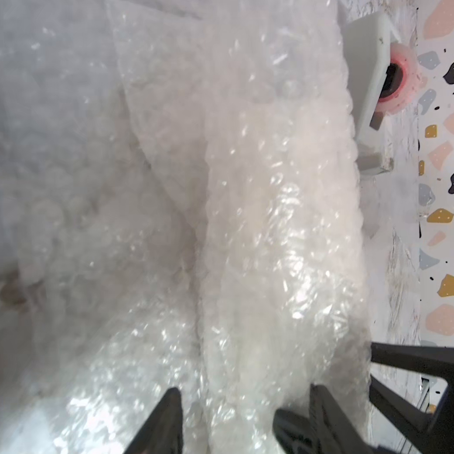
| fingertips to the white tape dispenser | 21.7 cm |
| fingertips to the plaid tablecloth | no plaid tablecloth in view |
